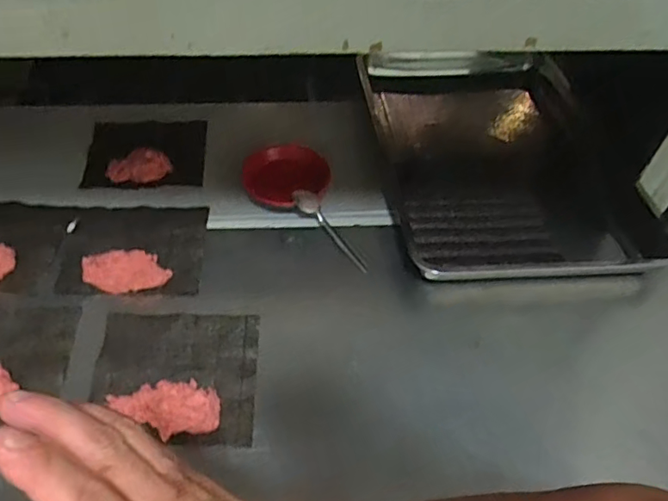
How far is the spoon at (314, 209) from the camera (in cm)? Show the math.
Edge pixels: (292, 195), (367, 269)
Real size across the line of sight ≈ 15.6 cm
Apparent size = sqrt((367 - 292)^2 + (269 - 195)^2) = 105 px
Focal length ≈ 550 px
Depth = focal length * real size / apparent size = 550 * 15.6 / 105 = 81.7 cm
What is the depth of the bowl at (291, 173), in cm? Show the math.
Edge pixels: (241, 177), (331, 177)
Real size across the line of sight ≈ 14.2 cm
Apparent size = 331 - 241 = 90 px
Depth = focal length * real size / apparent size = 550 * 14.2 / 90 = 86.8 cm
